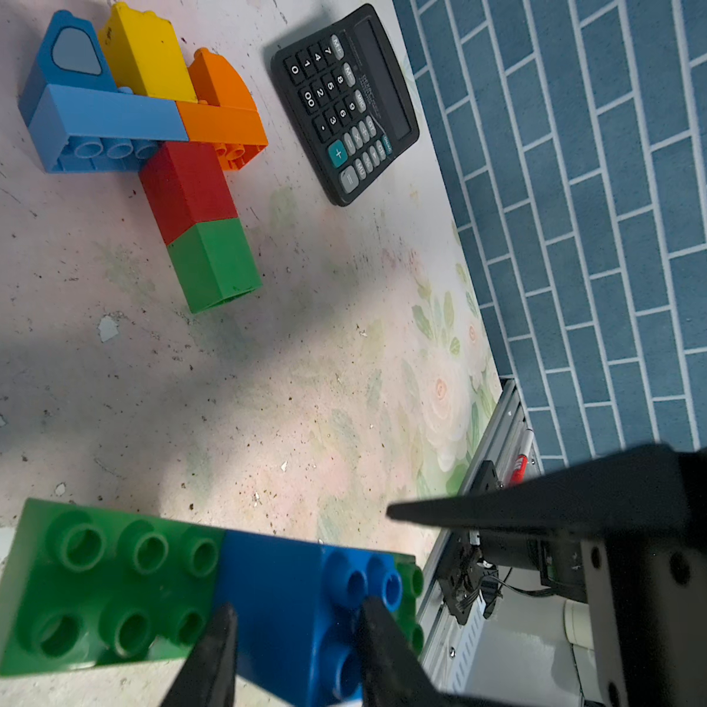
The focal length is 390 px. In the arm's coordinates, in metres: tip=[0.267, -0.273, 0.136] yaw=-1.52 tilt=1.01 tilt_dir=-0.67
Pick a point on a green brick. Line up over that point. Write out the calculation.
Green brick: pixel (108, 580)
Going straight down, the gripper lands at: (297, 603)
Gap right in the image ≈ -0.035 m
Gap up in the image ≈ 0.007 m
Image right, in the arm's axes = (cos(yaw), sin(yaw)) = (cos(-1.52), sin(-1.52)) = (0.051, -0.999)
Image up, in the arm's axes = (-sin(yaw), cos(yaw)) = (0.999, 0.051)
Move = gap right · image right + gap up · image up = -0.035 · (0.051, -0.999) + 0.007 · (0.999, 0.051) = (0.005, 0.035) m
Target = tip + move = (0.267, -0.273) + (0.005, 0.035) = (0.272, -0.238) m
Distance to move = √(0.005² + 0.035²) = 0.035 m
Lined up before moving (within 0.02 m)? 0.035 ≥ 0.02, so no
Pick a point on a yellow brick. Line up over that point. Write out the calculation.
Yellow brick: pixel (135, 38)
Going straight down, the gripper lands at: (297, 603)
Gap right in the image ≈ -0.019 m
Gap up in the image ≈ 0.220 m
Image right, in the arm's axes = (cos(yaw), sin(yaw)) = (cos(-1.52), sin(-1.52)) = (0.051, -0.999)
Image up, in the arm's axes = (-sin(yaw), cos(yaw)) = (0.999, 0.051)
Move = gap right · image right + gap up · image up = -0.019 · (0.051, -0.999) + 0.220 · (0.999, 0.051) = (0.219, 0.030) m
Target = tip + move = (0.267, -0.273) + (0.219, 0.030) = (0.486, -0.243) m
Distance to move = √(0.219² + 0.030²) = 0.221 m
Lined up before moving (within 0.02 m)? 0.221 ≥ 0.02, so no
